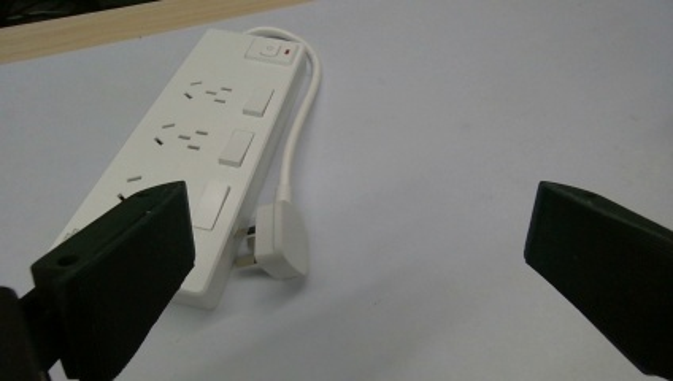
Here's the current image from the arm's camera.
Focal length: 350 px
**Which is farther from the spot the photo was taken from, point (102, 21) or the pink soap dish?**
No pink soap dish in this image

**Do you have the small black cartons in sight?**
No

